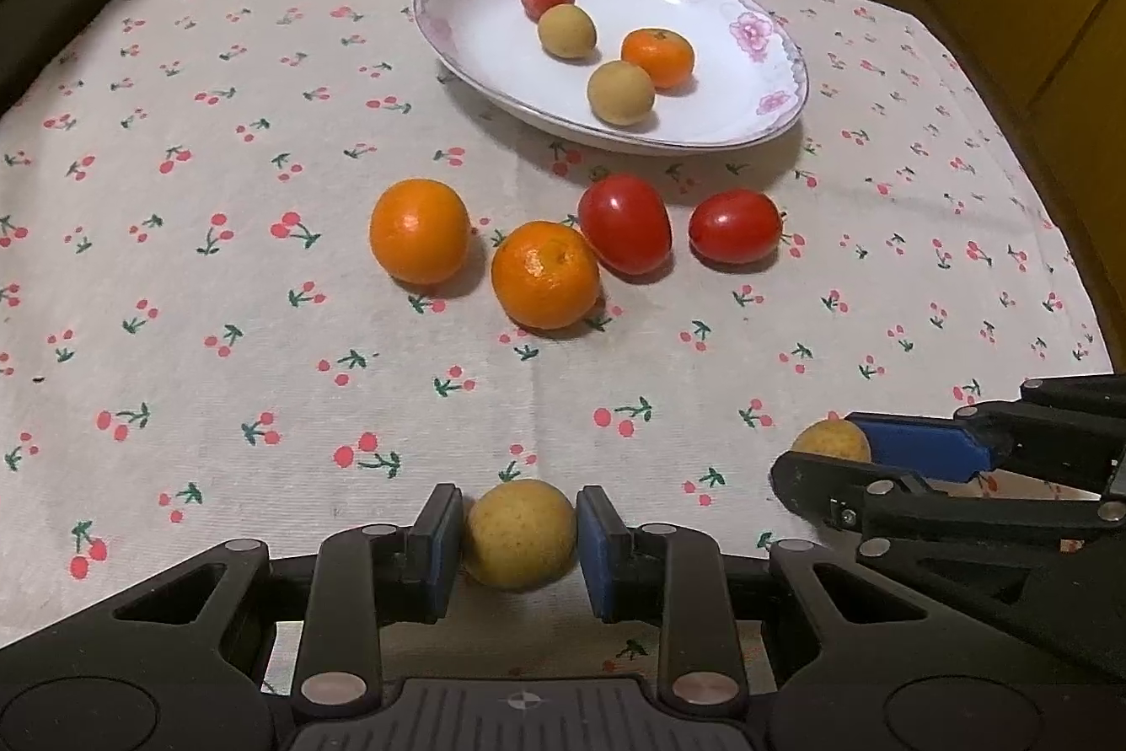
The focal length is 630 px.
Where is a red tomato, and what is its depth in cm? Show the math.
Position in the image: (625, 222)
Edge pixels: (600, 179), (654, 270)
Size in pixels = sqrt((654 - 600)^2 + (270 - 179)^2) = 106 px
Actual size: about 3.7 cm
Distance = focal length * actual size / size in pixels = 630 * 3.7 / 106 = 22.0 cm
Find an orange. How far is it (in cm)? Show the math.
Position in the image: (546, 276)
Edge pixels: (520, 226), (569, 324)
Size in pixels = sqrt((569 - 520)^2 + (324 - 226)^2) = 110 px
Actual size: about 3.5 cm
Distance = focal length * actual size / size in pixels = 630 * 3.5 / 110 = 20.0 cm
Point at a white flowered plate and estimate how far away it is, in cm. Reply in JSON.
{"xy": [747, 89], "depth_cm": 27.6}
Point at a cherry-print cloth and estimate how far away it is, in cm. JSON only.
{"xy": [157, 348], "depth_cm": 18.5}
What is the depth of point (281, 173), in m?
0.226
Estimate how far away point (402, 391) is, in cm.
19.3
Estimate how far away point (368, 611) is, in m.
0.079
